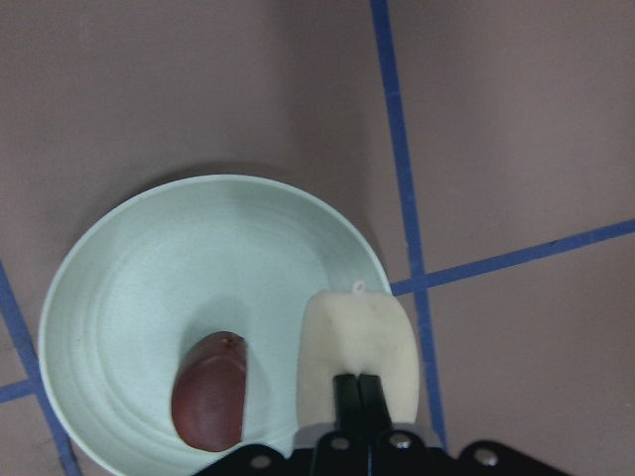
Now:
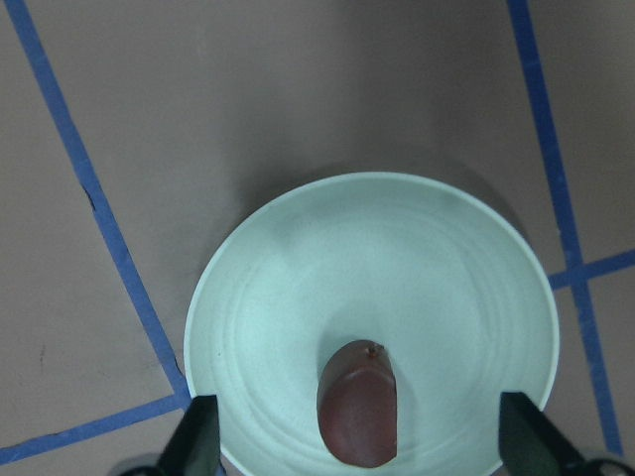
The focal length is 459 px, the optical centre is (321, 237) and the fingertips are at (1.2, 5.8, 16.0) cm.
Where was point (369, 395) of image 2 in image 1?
[221, 381]
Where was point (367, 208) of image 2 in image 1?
[238, 209]
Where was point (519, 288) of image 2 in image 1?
[367, 290]
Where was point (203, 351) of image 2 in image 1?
[61, 336]
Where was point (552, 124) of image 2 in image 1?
[407, 149]
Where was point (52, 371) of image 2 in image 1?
out of view
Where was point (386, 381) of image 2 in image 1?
[238, 368]
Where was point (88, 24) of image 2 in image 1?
out of view
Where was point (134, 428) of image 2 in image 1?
out of view
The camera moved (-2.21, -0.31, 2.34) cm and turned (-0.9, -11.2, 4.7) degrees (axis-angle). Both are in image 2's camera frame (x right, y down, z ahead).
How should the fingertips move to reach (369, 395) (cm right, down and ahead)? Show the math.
In image 1: (221, 381)
Lens distortion: small
Without the rotation = (221, 381) rotated by (0.9, 11.2, -4.7) degrees = (324, 374)
Shift in x = 324 − 369 = -45 px
Pixels from centre = 324 − 321 = 3 px
Depth = (focal length × move right − pixels from centre × move ahead) / shift = (459 × (-2.21) − 3 × 2.34) / (-45) = (-1014.39 − 7.02) / (-45) = -1021.41 / (-45) = 22.7 cm
Right of the camera = (x − centre x) × depth / focal length = (369 − 321) × 22.7 / 459 = 2.4 cm
Down from the camera = (y − centre y) × depth / focal length = (395 − 237) × 22.7 / 459 = 7.8 cm
Offset = (right, down, depth) − fingertips = (2.4, 7.8, 22.7) − (1.2, 5.8, 16.0) = (1.2, 2.0, 6.7) cm
Between the fingers? no
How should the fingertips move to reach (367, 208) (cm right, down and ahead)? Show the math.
In image 1: (238, 209)
Lens distortion: small
Without the rotation = (238, 209) rotated by (0.9, 11.2, -4.7) degrees = (326, 205)
Shift in x = 326 − 367 = -41 px
Pixels from centre = 326 − 321 = 5 px
Depth = (focal length × move right − pixels from centre × move ahead) / shift = (459 × (-2.21) − 5 × 2.34) / (-41) = (-1014.39 − 11.7) / (-41) = -1026.09 / (-41) = 25.0 cm
Right of the camera = (x − centre x) × depth / focal length = (367 − 321) × 25.0 / 459 = 2.5 cm
Down from the camera = (y − centre y) × depth / focal length = (208 − 237) × 25.0 / 459 = -1.6 cm
Offset = (right, down, depth) − fingertips = (2.5, -1.6, 25.0) − (1.2, 5.8, 16.0) = (1.3, -7.4, 9.0) cm
Between the fingers? no
